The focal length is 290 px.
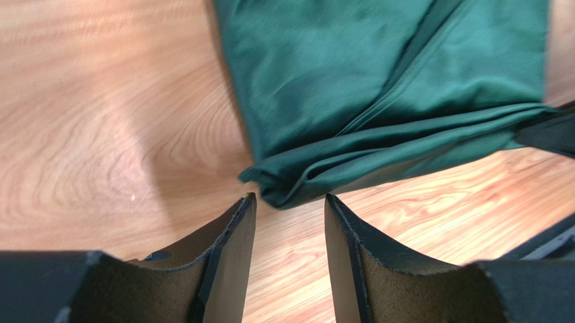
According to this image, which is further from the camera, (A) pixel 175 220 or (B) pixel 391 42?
(B) pixel 391 42

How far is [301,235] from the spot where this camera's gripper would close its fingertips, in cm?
3.8

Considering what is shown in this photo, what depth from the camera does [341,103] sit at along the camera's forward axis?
0.554 ft

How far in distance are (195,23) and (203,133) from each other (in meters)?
0.053

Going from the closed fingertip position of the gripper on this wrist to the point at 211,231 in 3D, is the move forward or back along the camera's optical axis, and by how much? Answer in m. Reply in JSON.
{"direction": "back", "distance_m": 0.056}

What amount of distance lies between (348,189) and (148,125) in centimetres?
11.7

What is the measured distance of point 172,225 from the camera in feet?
0.492

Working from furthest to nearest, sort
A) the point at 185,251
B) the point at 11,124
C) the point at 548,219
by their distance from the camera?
the point at 548,219 → the point at 11,124 → the point at 185,251

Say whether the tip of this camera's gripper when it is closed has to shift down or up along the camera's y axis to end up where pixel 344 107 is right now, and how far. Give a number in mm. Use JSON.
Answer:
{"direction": "up", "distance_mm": 52}

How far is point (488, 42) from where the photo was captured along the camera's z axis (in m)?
0.200

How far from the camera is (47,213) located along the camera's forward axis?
5.12 inches

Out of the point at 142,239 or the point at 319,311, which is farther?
the point at 319,311

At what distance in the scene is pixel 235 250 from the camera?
9.0cm

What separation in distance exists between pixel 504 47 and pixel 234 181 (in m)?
0.209

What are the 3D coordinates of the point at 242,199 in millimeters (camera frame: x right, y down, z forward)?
(-22, 16, 132)

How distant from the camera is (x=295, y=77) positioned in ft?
0.521

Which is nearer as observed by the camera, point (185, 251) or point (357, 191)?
point (185, 251)

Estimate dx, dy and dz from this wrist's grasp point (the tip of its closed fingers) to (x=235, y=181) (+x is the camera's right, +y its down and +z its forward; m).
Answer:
(-0.030, -0.010, 0.009)

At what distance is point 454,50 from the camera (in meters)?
0.191

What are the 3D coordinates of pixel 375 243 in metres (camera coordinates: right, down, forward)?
(0.024, 0.023, 0.084)

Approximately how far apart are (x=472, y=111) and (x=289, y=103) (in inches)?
5.33

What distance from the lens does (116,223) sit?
14.1cm

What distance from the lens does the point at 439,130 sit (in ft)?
0.627

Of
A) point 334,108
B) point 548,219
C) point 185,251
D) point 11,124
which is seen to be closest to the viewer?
point 185,251

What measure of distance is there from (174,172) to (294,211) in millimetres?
70

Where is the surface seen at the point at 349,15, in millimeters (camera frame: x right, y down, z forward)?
(33, -86, 166)

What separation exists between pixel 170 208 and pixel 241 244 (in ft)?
0.220
